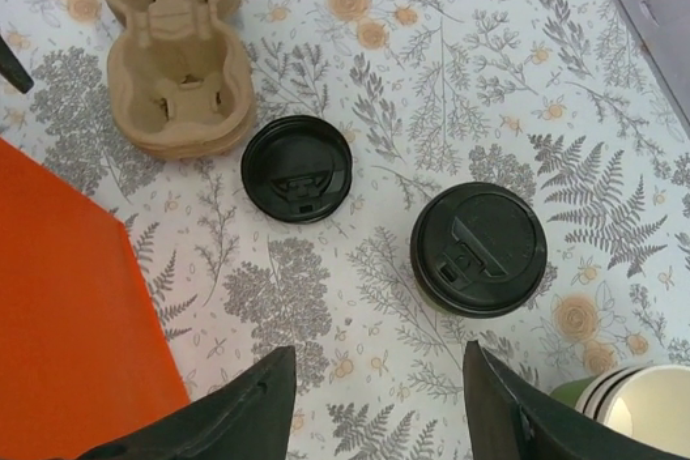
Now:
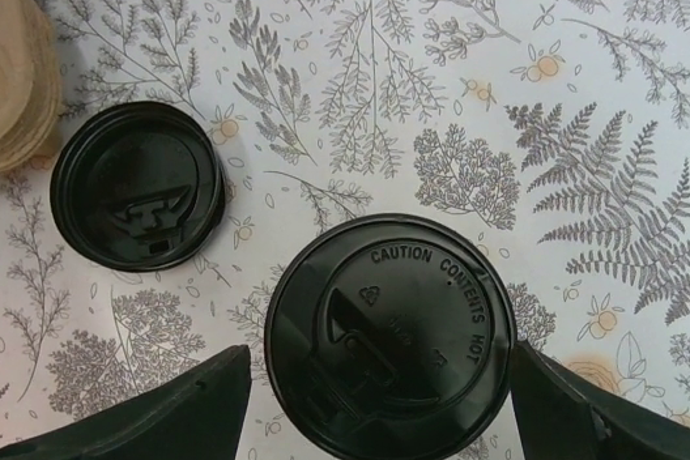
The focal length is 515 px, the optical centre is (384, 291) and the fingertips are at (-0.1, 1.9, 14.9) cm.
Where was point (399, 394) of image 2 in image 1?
[486, 274]
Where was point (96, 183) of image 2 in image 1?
[264, 165]
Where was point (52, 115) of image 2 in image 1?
[253, 120]
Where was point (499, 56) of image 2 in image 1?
[525, 103]
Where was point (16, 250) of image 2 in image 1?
[204, 207]
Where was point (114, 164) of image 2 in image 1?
[278, 153]
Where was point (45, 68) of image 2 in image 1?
[251, 91]
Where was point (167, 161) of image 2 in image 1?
[314, 154]
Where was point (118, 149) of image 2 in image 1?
[281, 144]
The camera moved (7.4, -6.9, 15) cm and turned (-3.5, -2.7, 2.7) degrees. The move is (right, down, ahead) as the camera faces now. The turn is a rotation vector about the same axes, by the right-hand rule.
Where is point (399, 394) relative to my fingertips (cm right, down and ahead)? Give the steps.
In image 1: (486, 274)
Lens distortion: small
Corrected for the turn = (486, 274) rotated by (3.5, 2.7, -2.7) degrees = (510, 237)
Shift in y = 237 − 394 = -157 px
Pixels from centre = 237 − 291 = -54 px
Depth = (focal length × move down − pixels from centre × move ahead) / shift = (515 × (-6.9) − (-54) × 15) / (-157) = (-3553.5 − (-810)) / (-157) = -2743.5 / (-157) = 17.5 cm
Right of the camera = (x − centre x) × depth / focal length = (399 − 384) × 17.5 / 515 = 0.5 cm
Down from the camera = (y − centre y) × depth / focal length = (394 − 291) × 17.5 / 515 = 3.5 cm
Offset = (right, down, depth) − fingertips = (0.5, 3.5, 17.5) − (-0.1, 1.9, 14.9) = (0.6, 1.6, 2.6) cm
Would closing now pinch that exact spot? no
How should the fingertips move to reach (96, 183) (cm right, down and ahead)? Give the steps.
In image 1: (264, 165)
Lens distortion: small
Corrected for the turn = (264, 165) rotated by (3.5, 2.7, -2.7) degrees = (281, 138)
Shift in x = 281 − 96 = 185 px
Pixels from centre = 281 − 384 = -103 px
Depth = (focal length × move right − pixels from centre × move ahead) / shift = (515 × 7.4 − (-103) × 15) / 185 = (3811 − (-1545)) / 185 = 5356 / 185 = 29.0 cm
Right of the camera ≈ -16.5 cm
Down from the camera ≈ -6.1 cm
Offset = (right, down, depth) − fingertips = (-16.5, -6.1, 29.0) − (-0.1, 1.9, 14.9) = (-16.4, -8.0, 14.1) cm
Would closing now pinch that exact spot? no
